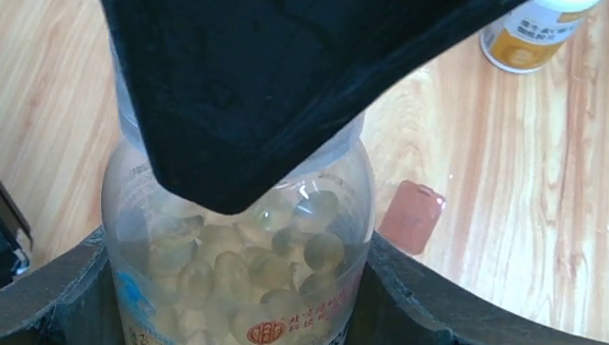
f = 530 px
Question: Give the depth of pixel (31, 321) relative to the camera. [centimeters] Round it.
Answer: approx. 7 cm

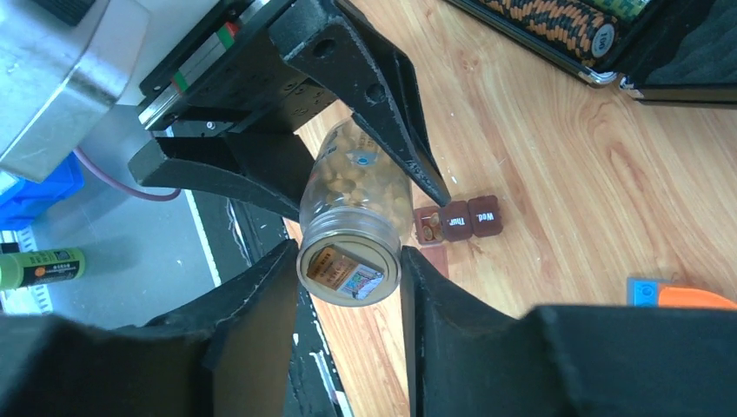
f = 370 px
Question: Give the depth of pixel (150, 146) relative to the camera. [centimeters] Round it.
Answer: approx. 14 cm

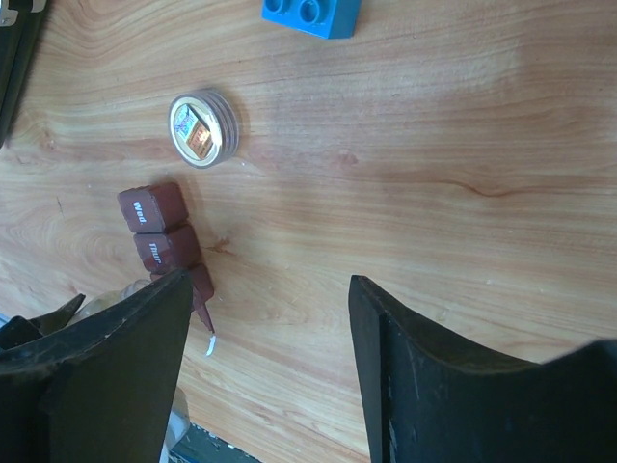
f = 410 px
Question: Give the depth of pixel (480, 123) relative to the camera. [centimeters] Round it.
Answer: approx. 15 cm

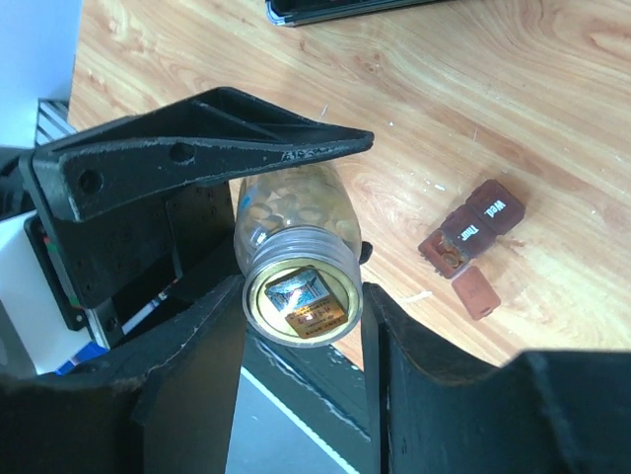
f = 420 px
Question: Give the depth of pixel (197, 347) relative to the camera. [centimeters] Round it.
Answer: approx. 9 cm

